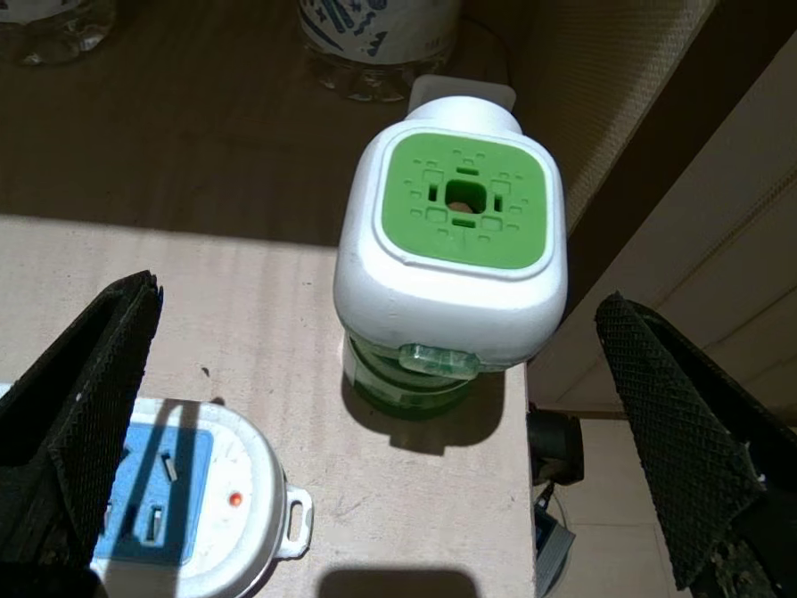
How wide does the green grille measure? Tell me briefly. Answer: Probably around 0.037 m.
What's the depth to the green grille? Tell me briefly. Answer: Estimated at 0.135 m.
